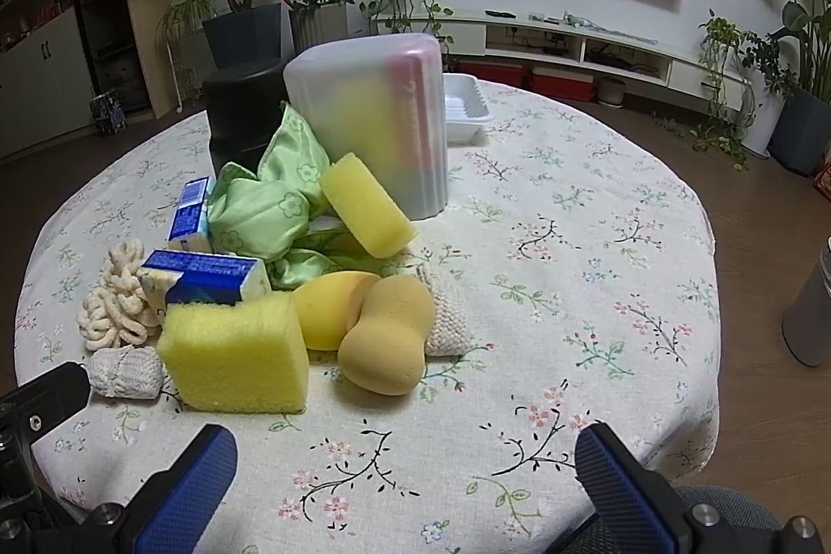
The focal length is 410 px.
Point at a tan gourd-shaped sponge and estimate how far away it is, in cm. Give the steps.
Position in the image: (382, 354)
Opposite edges: (366, 388), (421, 283)
Size in the image = √((421 − 366)² + (388 − 283)²) = 119 px
Real size ≈ 5.5 cm
Distance from the camera = focal length × real size / size in the image = 410 × 5.5 / 119 = 18.9 cm
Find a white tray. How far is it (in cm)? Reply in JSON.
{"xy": [471, 106], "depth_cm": 44.9}
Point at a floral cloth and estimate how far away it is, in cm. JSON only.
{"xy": [375, 508], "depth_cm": 15.7}
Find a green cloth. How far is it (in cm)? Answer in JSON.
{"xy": [259, 214], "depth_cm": 20.6}
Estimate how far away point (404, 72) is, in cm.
22.3
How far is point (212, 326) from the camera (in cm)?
16.1
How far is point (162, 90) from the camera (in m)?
1.953
